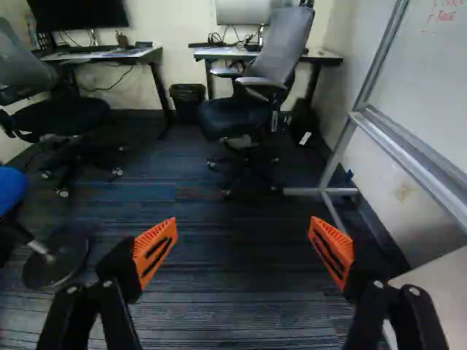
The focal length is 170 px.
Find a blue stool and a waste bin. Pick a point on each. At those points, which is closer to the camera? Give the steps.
Blue stool: pixel (57, 258), depth ≈ 86.1 cm
Waste bin: pixel (187, 96), depth ≈ 187.0 cm
Compare the depths: 86.1 < 187.0
Closer to the camera: blue stool
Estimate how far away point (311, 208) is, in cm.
122.7
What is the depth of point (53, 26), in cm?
148.0
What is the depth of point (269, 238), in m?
1.062
